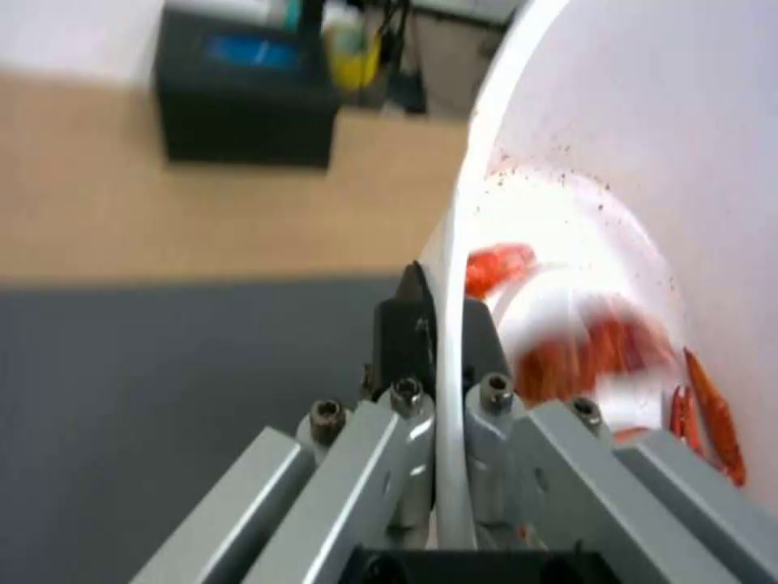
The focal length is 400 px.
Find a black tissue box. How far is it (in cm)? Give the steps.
Pixel: (247, 94)
Opposite edges: (156, 83), (335, 91)
Apparent span = √((335 − 156)² + (91 − 83)²) = 179 px
Physical span ≈ 19.4 cm
Depth = focal length × physical span ÷ apparent span = 400 × 19.4 ÷ 179 = 43.4 cm
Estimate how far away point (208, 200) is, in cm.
45.8
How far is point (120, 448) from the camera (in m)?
0.318
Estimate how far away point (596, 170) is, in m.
0.213
